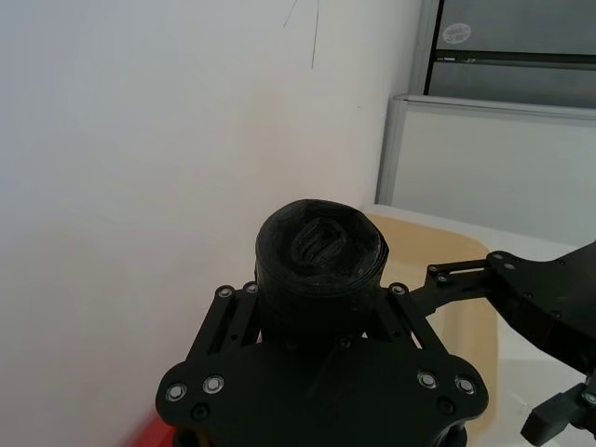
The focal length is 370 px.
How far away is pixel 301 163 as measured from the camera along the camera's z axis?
1.498ft

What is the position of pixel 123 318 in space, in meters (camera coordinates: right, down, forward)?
(-0.116, 0.063, 0.244)

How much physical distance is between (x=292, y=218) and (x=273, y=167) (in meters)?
0.262

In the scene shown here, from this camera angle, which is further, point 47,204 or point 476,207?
point 476,207

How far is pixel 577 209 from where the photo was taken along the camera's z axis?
0.766 m

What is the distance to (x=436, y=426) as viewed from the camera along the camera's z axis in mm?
102

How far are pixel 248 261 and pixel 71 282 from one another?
203mm

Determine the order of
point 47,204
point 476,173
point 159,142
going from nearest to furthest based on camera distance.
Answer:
point 47,204 → point 159,142 → point 476,173

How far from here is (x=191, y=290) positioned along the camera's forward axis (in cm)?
30.8

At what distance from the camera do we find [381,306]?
149mm

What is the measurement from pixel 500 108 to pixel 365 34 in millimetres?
379

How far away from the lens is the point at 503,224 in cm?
82.3

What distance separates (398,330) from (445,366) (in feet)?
0.081

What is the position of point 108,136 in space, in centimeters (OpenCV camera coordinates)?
(-10.5, -4.9, 20.2)

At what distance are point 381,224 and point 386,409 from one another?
21.06 inches

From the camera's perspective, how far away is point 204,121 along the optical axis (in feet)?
0.894

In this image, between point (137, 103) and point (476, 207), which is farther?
point (476, 207)

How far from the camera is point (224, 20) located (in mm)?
267

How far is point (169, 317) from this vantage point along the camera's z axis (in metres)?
0.289

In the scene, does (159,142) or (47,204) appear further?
(159,142)

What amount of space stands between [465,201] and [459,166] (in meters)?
0.083

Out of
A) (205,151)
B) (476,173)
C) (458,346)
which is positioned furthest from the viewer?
(476,173)

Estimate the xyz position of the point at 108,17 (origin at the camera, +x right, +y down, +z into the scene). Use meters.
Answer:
(-0.097, -0.106, 0.185)
